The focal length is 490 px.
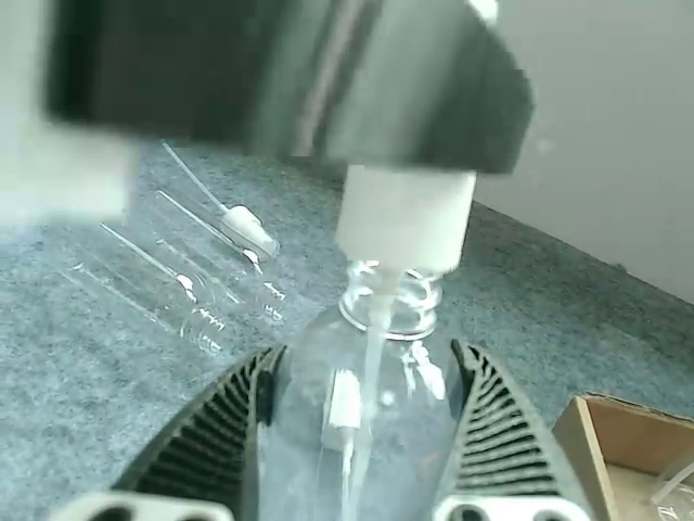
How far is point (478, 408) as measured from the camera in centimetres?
9.6

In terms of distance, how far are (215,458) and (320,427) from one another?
0.023 meters

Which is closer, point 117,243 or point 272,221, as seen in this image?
point 117,243

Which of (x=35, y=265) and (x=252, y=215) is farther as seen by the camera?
(x=252, y=215)

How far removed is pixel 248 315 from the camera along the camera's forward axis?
0.289 meters

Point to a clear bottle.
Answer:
(325, 402)

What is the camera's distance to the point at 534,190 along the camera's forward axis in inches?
17.50

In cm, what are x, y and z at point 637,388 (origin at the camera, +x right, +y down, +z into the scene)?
(17.8, 8.1, 31.4)

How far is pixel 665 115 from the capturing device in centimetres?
36.8

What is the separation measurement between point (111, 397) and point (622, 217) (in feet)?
1.306

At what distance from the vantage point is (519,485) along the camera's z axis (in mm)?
81

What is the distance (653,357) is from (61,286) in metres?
0.382

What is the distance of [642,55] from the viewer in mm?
359

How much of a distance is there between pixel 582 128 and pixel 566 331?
0.172 metres

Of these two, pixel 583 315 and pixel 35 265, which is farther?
pixel 583 315

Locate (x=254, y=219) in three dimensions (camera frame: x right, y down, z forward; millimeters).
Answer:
(-72, -28, 335)

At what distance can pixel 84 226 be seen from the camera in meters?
0.321

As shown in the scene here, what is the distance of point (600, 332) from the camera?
35.1 cm
